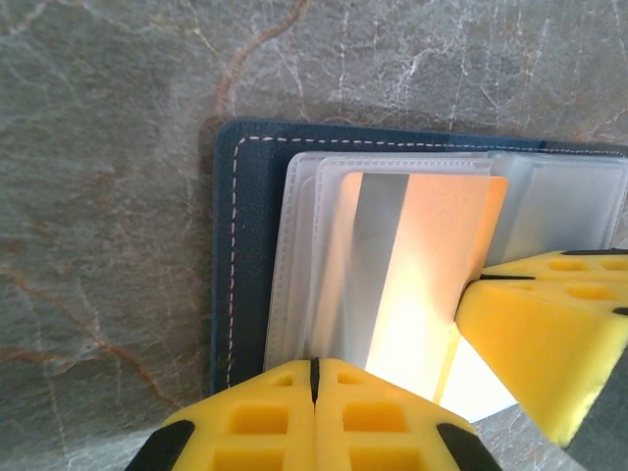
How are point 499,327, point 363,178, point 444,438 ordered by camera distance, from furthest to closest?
point 499,327
point 363,178
point 444,438

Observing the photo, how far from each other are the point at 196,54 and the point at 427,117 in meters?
0.06

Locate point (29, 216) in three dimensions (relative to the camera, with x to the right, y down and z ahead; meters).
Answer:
(-0.046, -0.003, 0.063)

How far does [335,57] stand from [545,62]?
7.3cm

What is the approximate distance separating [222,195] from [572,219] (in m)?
0.12

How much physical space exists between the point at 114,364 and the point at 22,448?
0.073ft

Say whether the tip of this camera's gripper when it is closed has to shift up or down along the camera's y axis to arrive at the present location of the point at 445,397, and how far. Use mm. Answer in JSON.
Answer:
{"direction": "down", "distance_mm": 19}

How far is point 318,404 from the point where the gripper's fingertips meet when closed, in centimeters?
2.5

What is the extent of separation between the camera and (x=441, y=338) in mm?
112

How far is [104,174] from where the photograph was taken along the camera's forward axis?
0.218 feet

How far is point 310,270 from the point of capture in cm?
8.3

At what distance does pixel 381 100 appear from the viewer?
3.51 inches

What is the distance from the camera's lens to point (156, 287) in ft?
0.25

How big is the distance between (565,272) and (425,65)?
68 millimetres

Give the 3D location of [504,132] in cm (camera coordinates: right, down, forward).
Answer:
(5.8, -3.1, 11.3)

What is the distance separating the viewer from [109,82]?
0.206 ft

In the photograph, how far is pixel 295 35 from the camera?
0.07 metres

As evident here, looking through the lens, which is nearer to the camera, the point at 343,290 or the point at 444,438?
the point at 444,438

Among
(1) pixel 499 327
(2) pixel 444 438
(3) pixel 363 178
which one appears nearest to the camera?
(2) pixel 444 438

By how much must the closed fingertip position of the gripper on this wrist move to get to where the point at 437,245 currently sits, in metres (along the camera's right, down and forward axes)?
(0.031, -0.032, 0.002)

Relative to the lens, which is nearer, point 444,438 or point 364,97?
point 444,438

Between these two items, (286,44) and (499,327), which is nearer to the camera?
(286,44)

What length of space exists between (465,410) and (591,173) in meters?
0.09

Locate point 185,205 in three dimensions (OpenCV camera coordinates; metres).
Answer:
(-0.024, -0.006, 0.075)

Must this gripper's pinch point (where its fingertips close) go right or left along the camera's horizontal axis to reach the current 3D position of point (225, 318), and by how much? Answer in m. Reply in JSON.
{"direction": "left", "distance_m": 0.020}

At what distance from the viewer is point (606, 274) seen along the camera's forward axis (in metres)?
0.10

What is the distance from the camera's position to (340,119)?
8.5 centimetres
